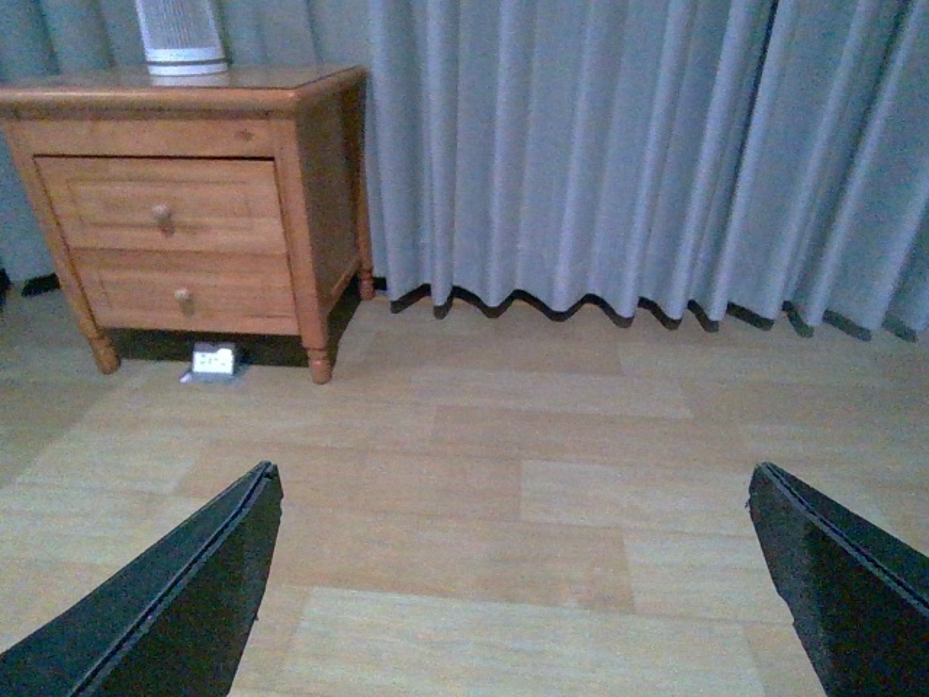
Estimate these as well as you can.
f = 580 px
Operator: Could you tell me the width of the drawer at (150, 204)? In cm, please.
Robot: 13.8 cm
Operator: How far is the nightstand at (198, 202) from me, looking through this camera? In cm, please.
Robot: 85.6 cm
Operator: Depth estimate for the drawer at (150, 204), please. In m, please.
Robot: 0.862 m
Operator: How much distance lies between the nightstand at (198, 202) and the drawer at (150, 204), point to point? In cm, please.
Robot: 7.5 cm
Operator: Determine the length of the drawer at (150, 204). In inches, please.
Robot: 13.9 in
